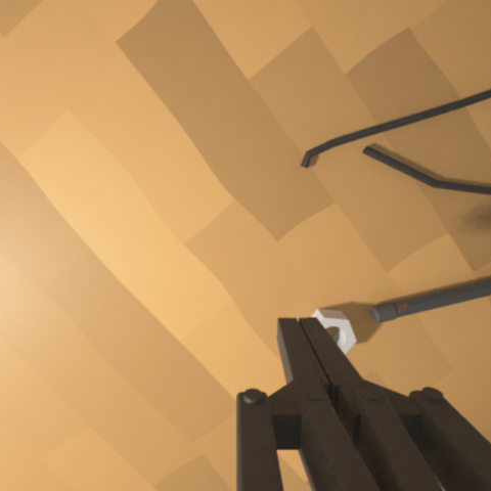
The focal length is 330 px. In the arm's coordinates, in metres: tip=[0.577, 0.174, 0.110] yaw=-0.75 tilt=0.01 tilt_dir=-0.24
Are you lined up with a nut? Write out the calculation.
Nut: at (339, 320)
Going straight down, the gripper lands at: (270, 275)
Offset right in the picture ≈ 0.040 m
Offset up in the picture ≈ -0.024 m
Picture right, in the arm's axes = (cos(yaw), sin(yaw)) = (cos(-0.75), sin(-0.75)) = (0.732, -0.682)
Picture up, in the arm's axes = (-sin(yaw), cos(yaw)) = (0.682, 0.732)
Move = offset right * picture right + offset up * picture up = 0.040 * (0.732, -0.682) + (-0.024) * (0.682, 0.732) = (0.013, -0.045) m
New position = tip + move = (0.577, 0.174) + (0.013, -0.045) = (0.590, 0.129) m
Length of the move = sqrt(0.013^2 + (-0.045)^2) = 0.047 m
Lined up (within 0.02 m)? 0.047 >= 0.02, so no
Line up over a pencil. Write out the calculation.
Pencil: at (462, 294)
Going straight down, the gripper lands at: (270, 275)
Offset right in the picture ≈ 0.115 m
Offset up in the picture ≈ -0.009 m
Picture right, in the arm's axes = (cos(yaw), sin(yaw)) = (cos(-0.75), sin(-0.75)) = (0.732, -0.682)
Picture up, in the arm's axes = (-sin(yaw), cos(yaw)) = (0.682, 0.732)
Move = offset right * picture right + offset up * picture up = 0.115 * (0.732, -0.682) + (-0.009) * (0.682, 0.732) = (0.078, -0.085) m
New position = tip + move = (0.577, 0.174) + (0.078, -0.085) = (0.655, 0.089) m
Length of the move = sqrt(0.078^2 + (-0.085)^2) = 0.115 m
Lined up already (within 0.02 m)? 0.115 >= 0.02, so no
